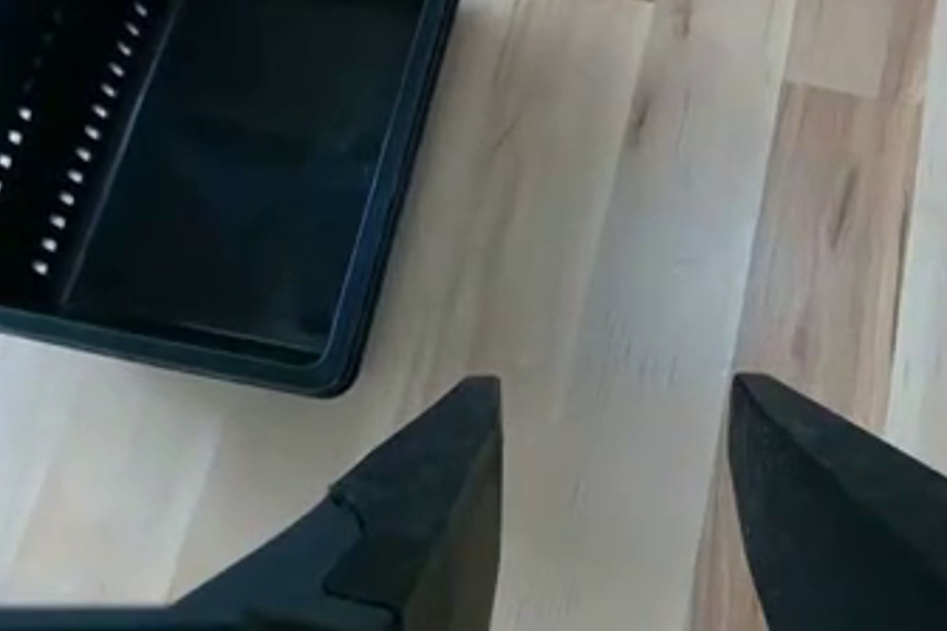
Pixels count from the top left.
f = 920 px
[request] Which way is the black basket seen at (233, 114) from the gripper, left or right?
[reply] left
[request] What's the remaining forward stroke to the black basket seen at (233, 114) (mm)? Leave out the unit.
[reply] 183
